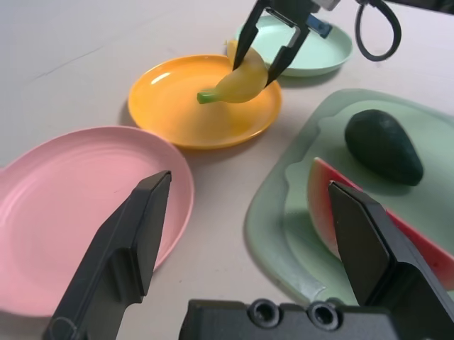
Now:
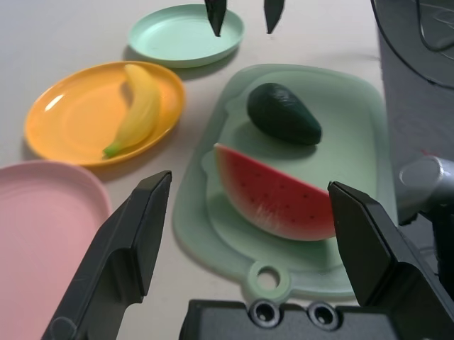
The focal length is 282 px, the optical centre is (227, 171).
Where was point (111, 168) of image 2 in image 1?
[196, 153]
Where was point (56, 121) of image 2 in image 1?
[156, 97]
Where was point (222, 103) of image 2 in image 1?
[315, 119]
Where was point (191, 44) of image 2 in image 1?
hidden
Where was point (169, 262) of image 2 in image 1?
[235, 261]
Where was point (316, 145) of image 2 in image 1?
[412, 187]
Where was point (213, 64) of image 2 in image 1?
[313, 78]
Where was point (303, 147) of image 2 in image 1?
[396, 185]
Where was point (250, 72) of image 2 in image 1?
[350, 95]
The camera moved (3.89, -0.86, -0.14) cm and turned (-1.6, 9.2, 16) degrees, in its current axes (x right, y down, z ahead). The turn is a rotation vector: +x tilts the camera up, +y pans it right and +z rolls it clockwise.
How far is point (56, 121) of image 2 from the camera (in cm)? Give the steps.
In image 1: (156, 97)
Lens distortion: small
Without the rotation = (156, 97) rotated by (1.6, -9.2, -16) degrees = (85, 114)
Disparity in x = 85 - 56 = 29 px
Pixels from centre = 85 - 227 = -142 px
Depth = (focal length · move right - pixels from centre · move ahead) / disparity = (282 · 3.89 - (-142) · (-0.14)) / 29 = (1096.98 - 19.88) / 29 = 1077.1 / 29 = 37.1 cm
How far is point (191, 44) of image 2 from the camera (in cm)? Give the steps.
In image 1: hidden, so can't triangulate
Depth by eye ≈ 47.8 cm
